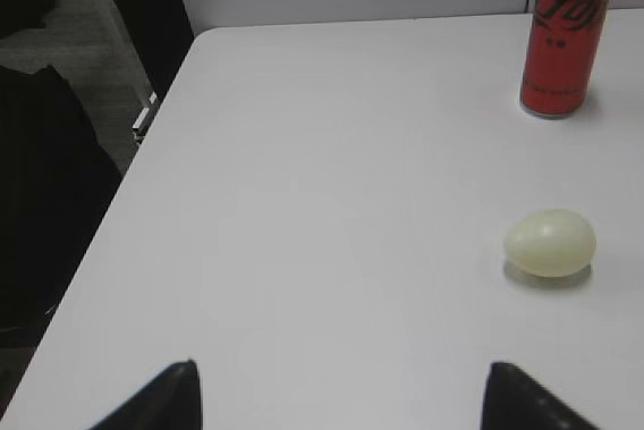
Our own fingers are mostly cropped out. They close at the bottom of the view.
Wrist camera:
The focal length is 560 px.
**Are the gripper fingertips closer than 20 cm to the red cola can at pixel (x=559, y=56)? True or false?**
false

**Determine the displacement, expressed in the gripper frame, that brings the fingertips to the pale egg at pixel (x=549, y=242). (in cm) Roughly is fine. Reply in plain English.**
Using the gripper's own axes, the move from the fingertips to the pale egg at pixel (x=549, y=242) is 14 cm to the right, 4 cm down and 23 cm forward.

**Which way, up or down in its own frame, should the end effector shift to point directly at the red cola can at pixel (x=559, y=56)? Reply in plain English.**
In the end effector's frame, the vertical direction toward the red cola can at pixel (x=559, y=56) is up.

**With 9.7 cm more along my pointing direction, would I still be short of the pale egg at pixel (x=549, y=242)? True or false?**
true

